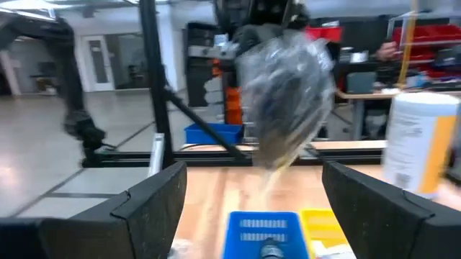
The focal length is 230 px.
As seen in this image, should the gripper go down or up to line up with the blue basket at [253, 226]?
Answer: Down
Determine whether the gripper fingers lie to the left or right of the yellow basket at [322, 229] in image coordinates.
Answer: Left
